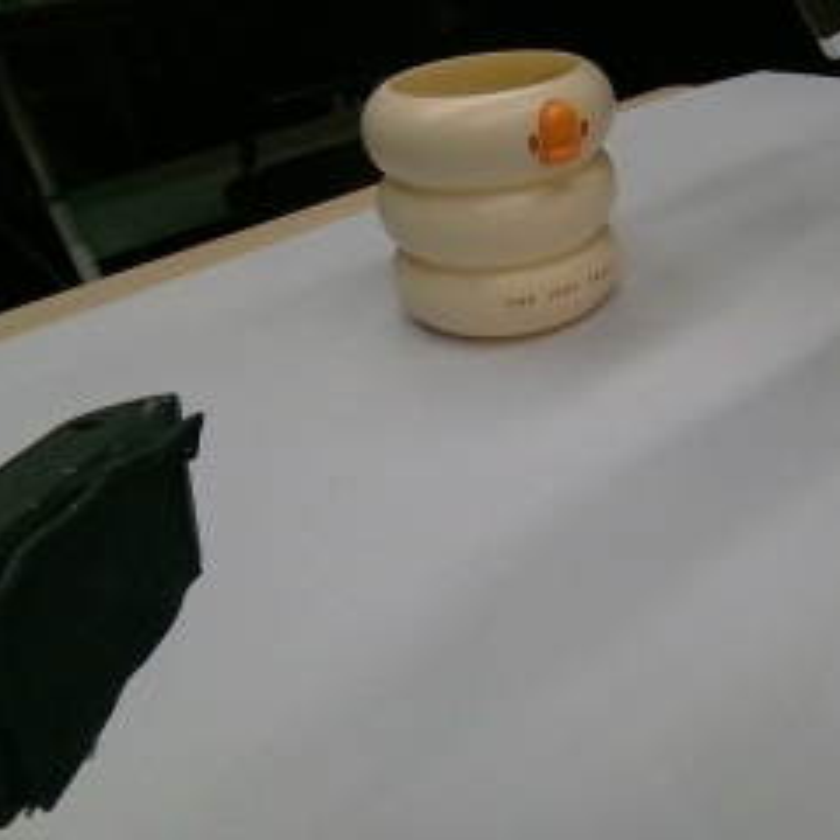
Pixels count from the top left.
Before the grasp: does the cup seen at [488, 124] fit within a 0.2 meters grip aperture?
Yes

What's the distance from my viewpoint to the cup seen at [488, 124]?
27.4 centimeters

